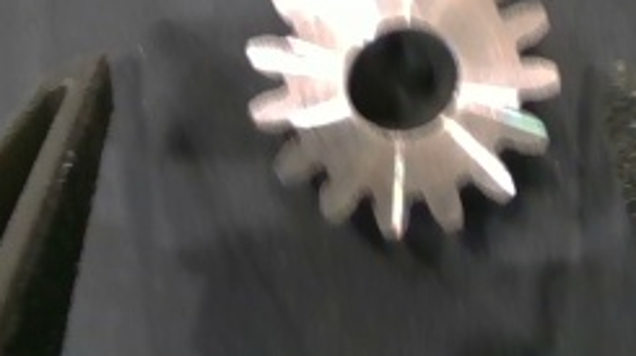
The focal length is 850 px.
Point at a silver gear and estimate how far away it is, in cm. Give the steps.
Pixel: (393, 162)
Edges: (282, 84), (557, 71)
Span in the image = sqrt((557 - 282)^2 + (84 - 71)^2) = 275 px
Real span: about 4.0 cm
Depth = focal length * real span / span in the image = 850 * 4.0 / 275 = 12.4 cm
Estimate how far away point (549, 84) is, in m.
0.120
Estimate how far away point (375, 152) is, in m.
0.117
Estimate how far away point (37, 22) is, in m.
0.139
